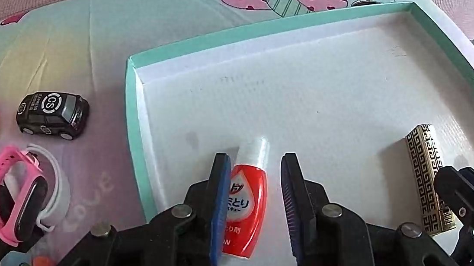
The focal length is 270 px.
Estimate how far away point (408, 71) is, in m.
0.220
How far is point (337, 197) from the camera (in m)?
0.154
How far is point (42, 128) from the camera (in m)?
0.154
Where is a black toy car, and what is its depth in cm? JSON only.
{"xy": [49, 113], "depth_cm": 14.8}
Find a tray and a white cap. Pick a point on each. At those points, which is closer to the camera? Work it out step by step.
Tray: pixel (334, 87), depth ≈ 20.3 cm
White cap: pixel (253, 152), depth ≈ 15.3 cm
Compare the depths: 15.3 < 20.3
Closer to the camera: white cap
